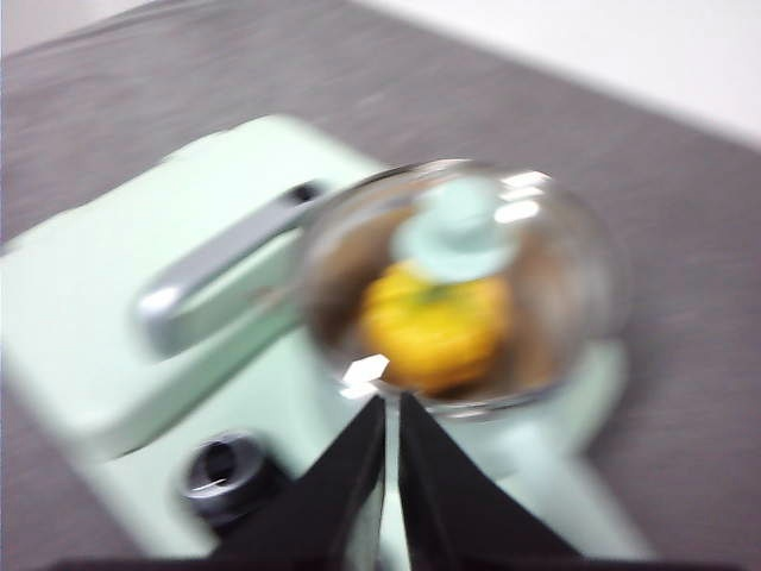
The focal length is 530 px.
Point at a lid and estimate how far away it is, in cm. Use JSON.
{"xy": [460, 280], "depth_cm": 23.5}
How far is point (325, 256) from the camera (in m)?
0.295
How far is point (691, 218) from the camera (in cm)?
49.8
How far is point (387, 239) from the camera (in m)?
0.322
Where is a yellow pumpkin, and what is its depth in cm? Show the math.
Position in the image: (440, 333)
Edge pixels: (361, 317), (501, 342)
Apparent span = sqrt((501 - 361)**2 + (342 - 317)**2) = 142 px
Real span ~ 8.4 cm
Depth = focal length * real span / apparent span = 530 * 8.4 / 142 = 31.4 cm
